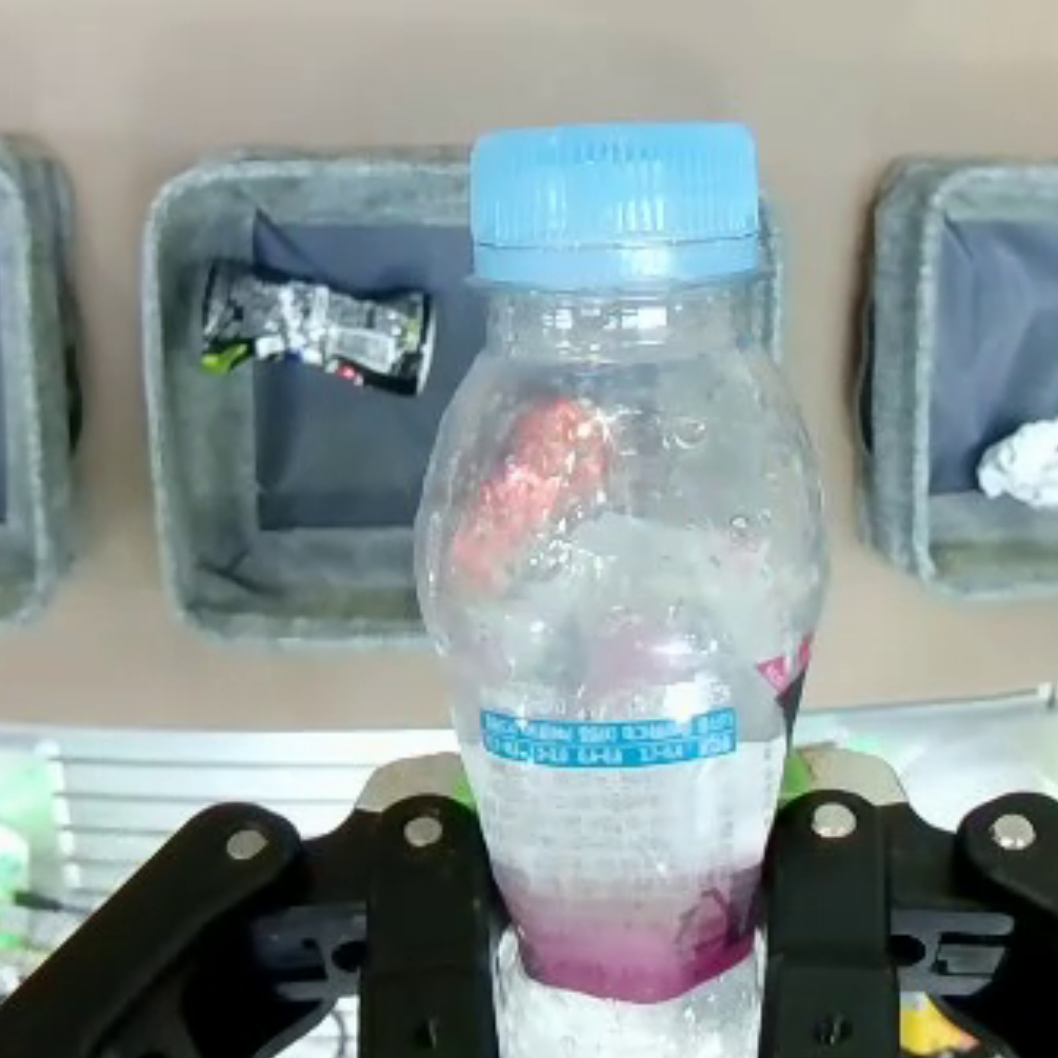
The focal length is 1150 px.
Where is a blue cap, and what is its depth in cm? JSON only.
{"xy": [636, 203], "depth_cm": 10.4}
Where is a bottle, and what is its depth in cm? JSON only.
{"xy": [623, 554], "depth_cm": 10.0}
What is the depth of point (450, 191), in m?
0.549
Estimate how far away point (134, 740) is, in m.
0.747
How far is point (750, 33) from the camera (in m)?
0.566
